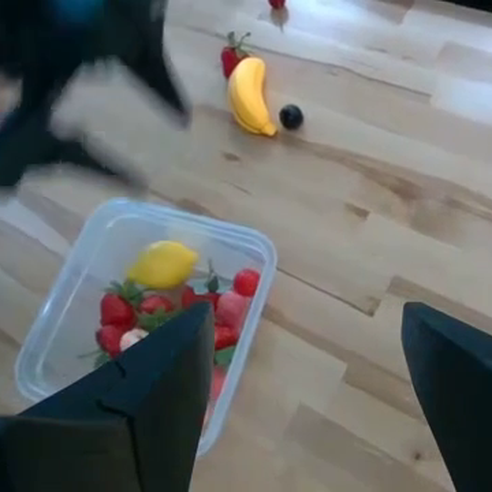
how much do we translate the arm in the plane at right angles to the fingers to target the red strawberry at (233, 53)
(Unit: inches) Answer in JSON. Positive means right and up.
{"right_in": -2.4, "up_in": 3.1}
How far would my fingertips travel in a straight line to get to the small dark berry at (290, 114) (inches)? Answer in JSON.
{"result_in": 14.4}
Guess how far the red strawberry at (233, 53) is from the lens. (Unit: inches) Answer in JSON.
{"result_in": 18.9}
